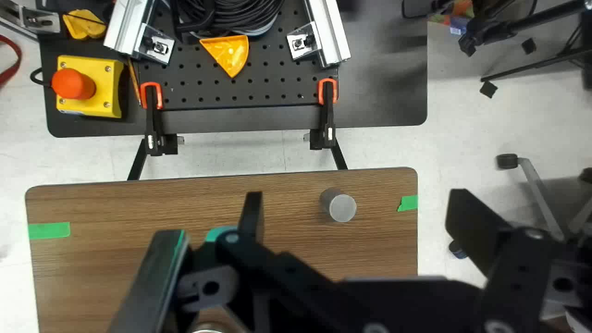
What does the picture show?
A robot's wrist camera looks down on a wooden table with a grey cylinder on it, next to a black table holding cables, clamps and a yellow box with an orange button.
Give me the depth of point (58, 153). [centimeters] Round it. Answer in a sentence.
From the viewpoint of this photo, point (58, 153) is 116 centimeters away.
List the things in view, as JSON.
["wooden table", "black table", "grey cylinder", "green tape", "clamps", "black cables", "perforated black board", "metal rails", "yellow box with orange button", "chair legs", "robot gripper"]
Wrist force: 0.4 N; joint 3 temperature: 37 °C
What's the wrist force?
0.4 N
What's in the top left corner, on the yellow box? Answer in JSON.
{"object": "orange push button"}
